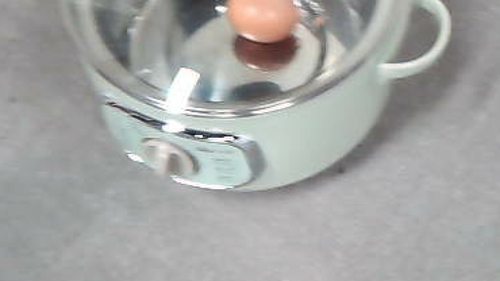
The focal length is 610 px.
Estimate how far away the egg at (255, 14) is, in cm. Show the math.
True span ≈ 5.2 cm
Edge pixels: (227, 14), (299, 14)
Span in pixels = 299 − 227 = 72 px
Distance = focal length × true span ÷ span in pixels = 610 × 5.2 ÷ 72 = 44.1 cm
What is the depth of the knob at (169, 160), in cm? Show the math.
True span ≈ 3.7 cm
Edge pixels: (143, 148), (193, 172)
Span in pixels = √((193 − 143)² + (172 − 148)²) = 55 px
Distance = focal length × true span ÷ span in pixels = 610 × 3.7 ÷ 55 = 41.0 cm
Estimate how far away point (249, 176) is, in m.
0.424
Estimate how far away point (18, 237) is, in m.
0.491
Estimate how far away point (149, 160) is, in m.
0.427
